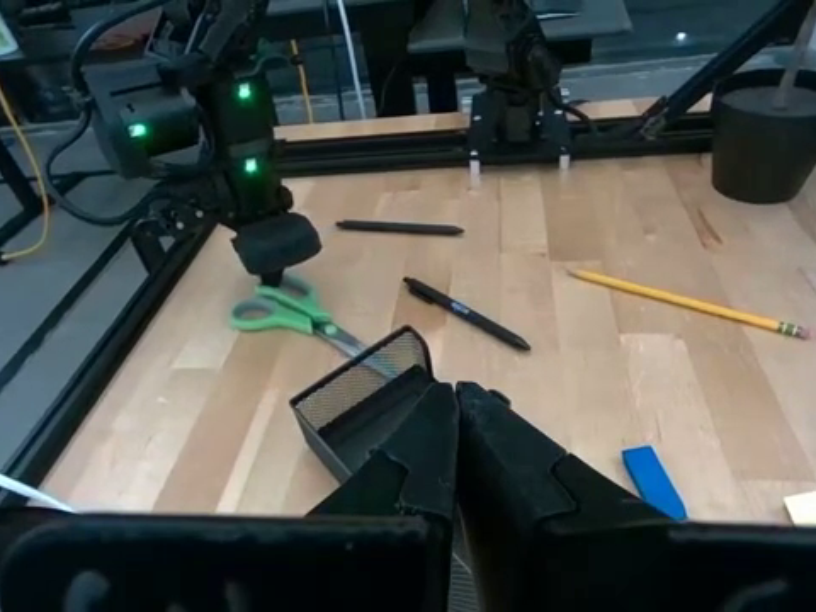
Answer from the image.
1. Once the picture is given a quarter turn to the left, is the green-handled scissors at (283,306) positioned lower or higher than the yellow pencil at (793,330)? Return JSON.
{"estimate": "lower"}
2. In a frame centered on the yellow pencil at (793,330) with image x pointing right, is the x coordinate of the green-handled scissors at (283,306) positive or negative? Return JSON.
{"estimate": "negative"}
